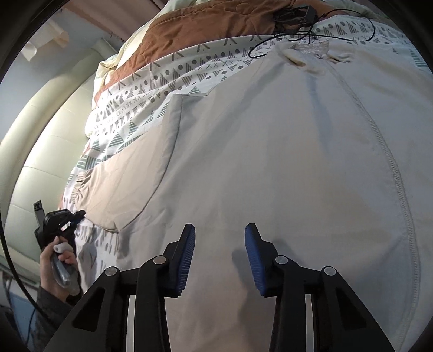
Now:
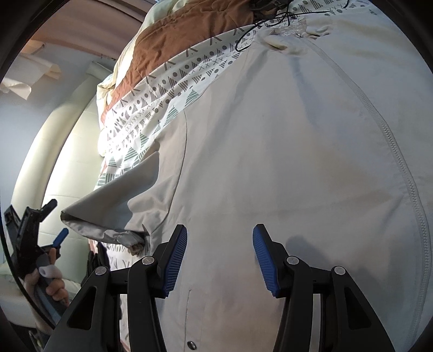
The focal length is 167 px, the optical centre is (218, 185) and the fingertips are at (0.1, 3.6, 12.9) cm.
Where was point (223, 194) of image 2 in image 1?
[213, 204]
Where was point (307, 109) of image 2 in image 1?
[319, 131]
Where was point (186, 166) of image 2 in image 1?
[174, 165]
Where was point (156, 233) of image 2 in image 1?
[125, 231]
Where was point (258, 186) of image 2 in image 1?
[255, 203]
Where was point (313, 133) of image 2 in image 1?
[322, 157]
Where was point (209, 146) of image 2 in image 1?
[204, 149]
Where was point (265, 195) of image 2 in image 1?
[262, 214]
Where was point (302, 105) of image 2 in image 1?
[315, 126]
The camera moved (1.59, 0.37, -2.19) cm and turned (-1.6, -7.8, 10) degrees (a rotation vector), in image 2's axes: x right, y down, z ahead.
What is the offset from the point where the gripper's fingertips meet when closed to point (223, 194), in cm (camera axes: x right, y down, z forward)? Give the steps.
Match in image 1: (213, 204)
Lens distortion: small
Corrected for the turn = (213, 204) rotated by (1.6, 7.8, -10) degrees = (239, 198)
Parallax in x = 239 − 223 = 16 px
Pixels from centre = 239 − 218 = 21 px
Depth = (focal length × move right − pixels from centre × move ahead) ÷ parallax = (167 × 1.59 − 21 × (-2.19)) ÷ 16 = (265.53 − (-45.99)) ÷ 16 = 311.52 ÷ 16 = 19.5 cm
Right of the camera = (x − centre x) × depth ÷ focal length = (223 − 218) × 19.5 ÷ 167 = 0.6 cm
Down from the camera = (y − centre y) × depth ÷ focal length = (194 − 185) × 19.5 ÷ 167 = 1.1 cm
From the fingertips = (right, down, depth) − fingertips = (0.6, 1.1, 19.5) − (0.1, 3.6, 12.9) = (0.5, -2.5, 6.6) cm
If I closed now, would that point be between the fingertips? no
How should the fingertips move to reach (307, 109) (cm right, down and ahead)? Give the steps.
Match in image 1: (319, 131)
Lens distortion: large, but it has little effect on this depth
Corrected for the turn = (319, 131) rotated by (1.6, 7.8, -10) degrees = (341, 100)
Parallax in x = 341 − 307 = 34 px
Pixels from centre = 341 − 218 = 123 px
Depth = (focal length × move right − pixels from centre × move ahead) ÷ parallax = (167 × 1.59 − 123 × (-2.19)) ÷ 34 = (265.53 − (-269.37)) ÷ 34 = 534.9 ÷ 34 = 15.7 cm
Right of the camera ≈ 10.1 cm
Down from the camera ≈ -8.8 cm
From the fingertips = (right, down, depth) − fingertips = (10.1, -8.8, 15.7) − (0.1, 3.6, 12.9) = (10.0, -12.4, 2.8) cm
If I closed now, would that point be between the fingertips? no
